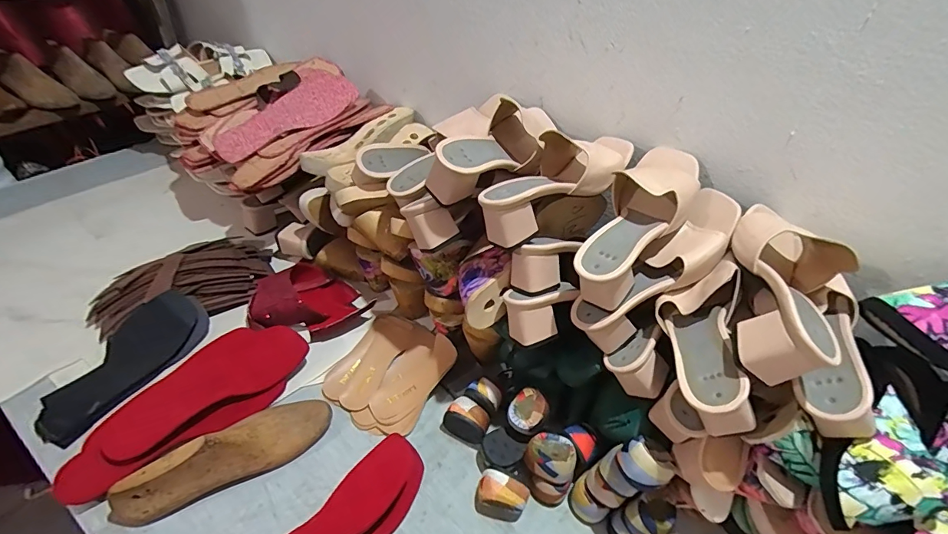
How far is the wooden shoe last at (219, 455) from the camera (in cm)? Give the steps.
Endpoints: (109, 509), (331, 412)
Real size ≈ 28.9 cm
Size in the image = √((331 − 109)² + (509 − 412)²) = 242 px
Focal length ≈ 430 px
Distance from the camera = focal length × real size / size in the image = 430 × 28.9 / 242 = 51.4 cm
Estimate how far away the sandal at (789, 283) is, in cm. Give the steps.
Endpoints: (768, 208), (768, 385)
Real size ≈ 17.8 cm
Size in the image = 385 − 208 = 177 px
Distance from the camera = focal length × real size / size in the image = 430 × 17.8 / 177 = 43.2 cm
